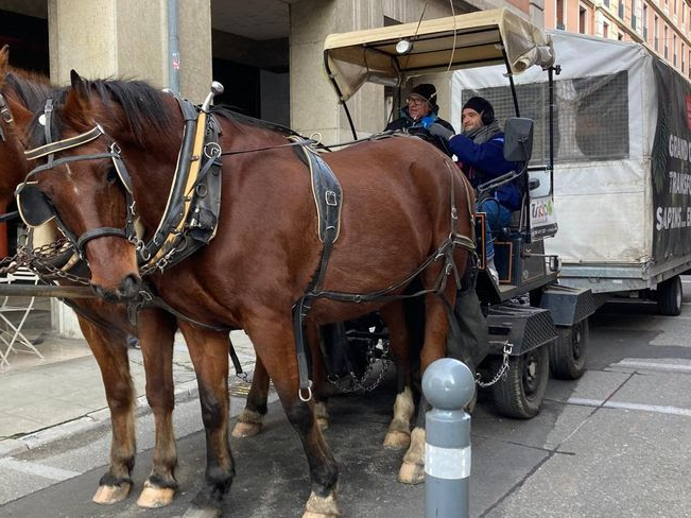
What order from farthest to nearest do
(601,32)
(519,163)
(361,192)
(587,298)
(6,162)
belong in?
(601,32) → (587,298) → (519,163) → (361,192) → (6,162)

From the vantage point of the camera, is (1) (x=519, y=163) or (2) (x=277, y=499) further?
(1) (x=519, y=163)

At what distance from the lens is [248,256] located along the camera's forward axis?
345cm

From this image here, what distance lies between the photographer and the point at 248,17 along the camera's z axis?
499 inches

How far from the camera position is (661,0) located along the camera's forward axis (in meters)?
43.9

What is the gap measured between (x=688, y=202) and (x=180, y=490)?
320 inches

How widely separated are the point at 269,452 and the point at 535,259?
274 cm

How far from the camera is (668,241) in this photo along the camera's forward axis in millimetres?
8833

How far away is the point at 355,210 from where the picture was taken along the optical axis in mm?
3906

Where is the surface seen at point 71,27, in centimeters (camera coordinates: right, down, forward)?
(-291, -247, 784)

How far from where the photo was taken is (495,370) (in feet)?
17.4

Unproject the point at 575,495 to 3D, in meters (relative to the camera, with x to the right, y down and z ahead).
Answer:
(1.27, 1.30, 4.10)

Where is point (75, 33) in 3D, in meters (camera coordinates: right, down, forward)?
(-2.86, -2.39, 7.82)

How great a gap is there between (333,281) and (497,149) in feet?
7.38

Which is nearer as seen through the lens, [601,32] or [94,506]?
[94,506]

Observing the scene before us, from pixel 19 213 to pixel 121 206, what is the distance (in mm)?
482

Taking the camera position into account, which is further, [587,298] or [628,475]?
[587,298]

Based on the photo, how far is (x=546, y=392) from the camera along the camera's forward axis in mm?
6396

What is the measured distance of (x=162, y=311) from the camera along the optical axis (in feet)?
13.0

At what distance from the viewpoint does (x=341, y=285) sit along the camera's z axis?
3.85 m

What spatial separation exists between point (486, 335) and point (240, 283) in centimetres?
201

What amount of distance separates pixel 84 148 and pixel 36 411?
3.47m

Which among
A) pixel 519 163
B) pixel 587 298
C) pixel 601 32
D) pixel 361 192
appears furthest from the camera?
pixel 601 32
